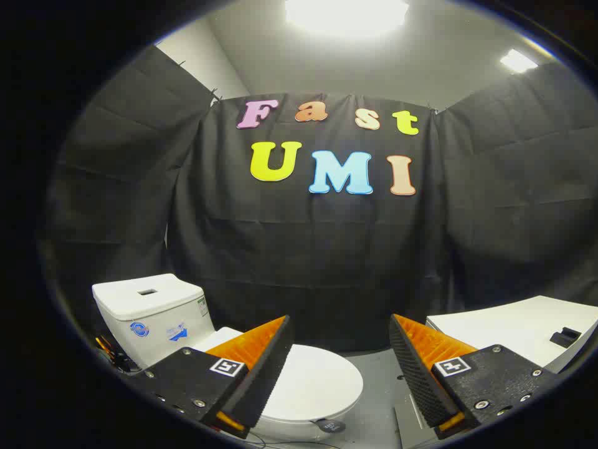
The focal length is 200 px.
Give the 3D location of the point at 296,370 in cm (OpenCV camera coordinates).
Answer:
(-3.3, 42.2, 39.8)

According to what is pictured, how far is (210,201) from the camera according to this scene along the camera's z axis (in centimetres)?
115.9

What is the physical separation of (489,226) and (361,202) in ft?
2.352

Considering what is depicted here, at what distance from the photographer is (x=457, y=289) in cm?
84.4

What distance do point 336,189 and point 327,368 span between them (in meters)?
0.974

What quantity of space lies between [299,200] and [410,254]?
2.392ft

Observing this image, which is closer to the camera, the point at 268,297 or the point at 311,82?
the point at 268,297

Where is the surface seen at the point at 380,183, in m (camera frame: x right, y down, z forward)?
(0.457, -0.280, 1.086)

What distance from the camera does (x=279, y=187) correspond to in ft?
3.749

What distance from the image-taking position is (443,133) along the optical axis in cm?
98.4

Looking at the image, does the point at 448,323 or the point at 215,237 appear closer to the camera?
the point at 448,323

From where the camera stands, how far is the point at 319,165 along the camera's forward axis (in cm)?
113.2

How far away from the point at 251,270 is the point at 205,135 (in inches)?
41.95

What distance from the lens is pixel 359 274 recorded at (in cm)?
105.4

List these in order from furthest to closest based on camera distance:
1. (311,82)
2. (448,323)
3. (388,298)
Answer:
(311,82) > (388,298) > (448,323)

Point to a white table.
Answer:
(516,330)

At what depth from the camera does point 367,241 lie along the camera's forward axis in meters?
1.066

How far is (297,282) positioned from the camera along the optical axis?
108.2cm
